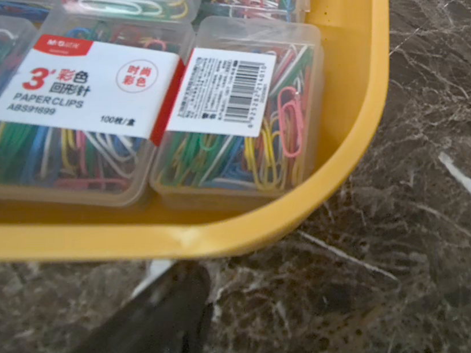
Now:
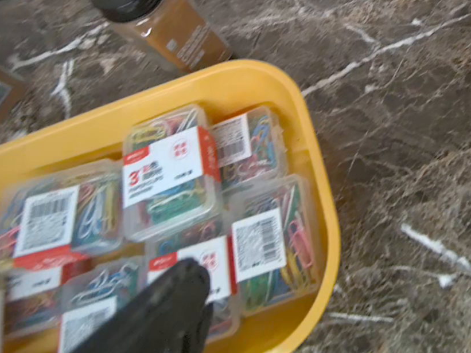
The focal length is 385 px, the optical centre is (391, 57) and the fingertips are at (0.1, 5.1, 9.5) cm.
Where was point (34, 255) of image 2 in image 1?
out of view
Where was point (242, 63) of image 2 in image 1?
out of view
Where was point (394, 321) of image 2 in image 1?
[400, 282]
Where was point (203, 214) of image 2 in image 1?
[163, 8]
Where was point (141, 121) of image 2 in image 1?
out of view
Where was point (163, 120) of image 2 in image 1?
out of view
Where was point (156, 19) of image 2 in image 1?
out of view
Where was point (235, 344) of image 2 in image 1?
[121, 217]
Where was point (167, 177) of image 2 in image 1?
out of view
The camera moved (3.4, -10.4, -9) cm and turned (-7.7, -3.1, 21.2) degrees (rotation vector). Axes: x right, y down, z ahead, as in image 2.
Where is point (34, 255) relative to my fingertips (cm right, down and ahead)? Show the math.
Same point in image 1: out of view, so can't triangulate
Depth ≈ 22.4 cm
Right of the camera ≈ -20.8 cm
Down from the camera ≈ 10.8 cm
Offset = (right, down, depth) - fingertips = (-20.8, 10.8, 22.4) - (0.1, 5.1, 9.5) = (-20.9, 5.7, 12.9) cm
Between the fingers? no
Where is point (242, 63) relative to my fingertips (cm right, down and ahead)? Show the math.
Same point in image 1: out of view, so can't triangulate
Depth ≈ 25.9 cm
Right of the camera = (x - centre x) · depth / focal length = (242 - 391) · 25.9 / 385 = -10.0 cm
Down from the camera = (y - centre y) · depth / focal length = (63 - 57) · 25.9 / 385 = 0.4 cm
Offset = (right, down, depth) - fingertips = (-10.0, 0.4, 25.9) - (0.1, 5.1, 9.5) = (-10.1, -4.7, 16.4) cm
Between the fingers? no
